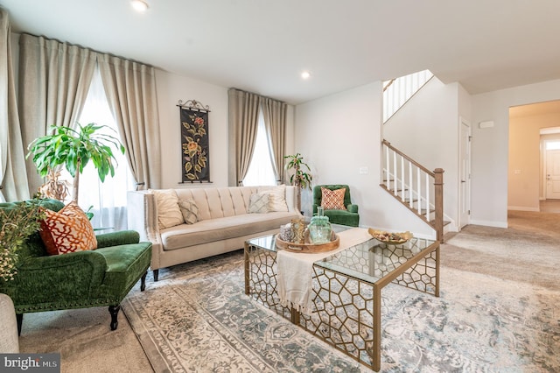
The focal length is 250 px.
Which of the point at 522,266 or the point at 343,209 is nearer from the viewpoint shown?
the point at 522,266

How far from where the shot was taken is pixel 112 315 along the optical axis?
5.48 feet

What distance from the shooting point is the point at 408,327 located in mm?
1655

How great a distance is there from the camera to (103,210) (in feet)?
10.9

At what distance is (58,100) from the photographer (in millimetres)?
2873

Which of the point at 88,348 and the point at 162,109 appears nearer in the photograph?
the point at 88,348

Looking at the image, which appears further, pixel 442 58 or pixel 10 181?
pixel 442 58

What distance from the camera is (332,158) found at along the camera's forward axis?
5.10 m

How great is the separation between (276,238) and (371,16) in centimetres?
238

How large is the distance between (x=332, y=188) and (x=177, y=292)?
10.4ft

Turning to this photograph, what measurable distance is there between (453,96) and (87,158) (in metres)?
5.48

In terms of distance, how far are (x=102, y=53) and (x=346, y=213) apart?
4041mm

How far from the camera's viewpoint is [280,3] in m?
2.31

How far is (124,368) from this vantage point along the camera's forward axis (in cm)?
133

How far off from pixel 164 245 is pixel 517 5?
4.10 meters

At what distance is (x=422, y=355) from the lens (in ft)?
4.58

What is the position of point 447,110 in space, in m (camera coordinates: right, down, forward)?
(2.99, -1.35, 4.41)

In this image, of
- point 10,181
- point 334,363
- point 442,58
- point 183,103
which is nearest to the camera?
point 334,363

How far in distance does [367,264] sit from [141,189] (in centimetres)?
325

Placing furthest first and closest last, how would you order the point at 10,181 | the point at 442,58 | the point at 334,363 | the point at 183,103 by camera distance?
the point at 183,103 > the point at 442,58 > the point at 10,181 > the point at 334,363

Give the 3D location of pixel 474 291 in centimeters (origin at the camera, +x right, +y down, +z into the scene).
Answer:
(169, 91, 215)

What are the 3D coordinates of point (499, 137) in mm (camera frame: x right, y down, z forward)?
(4305, -971, 4852)

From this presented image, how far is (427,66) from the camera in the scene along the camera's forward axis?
11.9 ft
